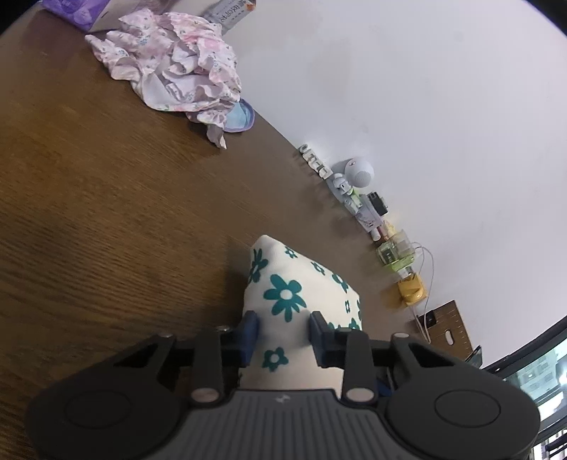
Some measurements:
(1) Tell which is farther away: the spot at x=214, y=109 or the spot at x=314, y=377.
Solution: The spot at x=214, y=109.
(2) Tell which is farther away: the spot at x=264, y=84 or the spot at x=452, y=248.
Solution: The spot at x=452, y=248.
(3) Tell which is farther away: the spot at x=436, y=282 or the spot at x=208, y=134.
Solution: The spot at x=436, y=282.
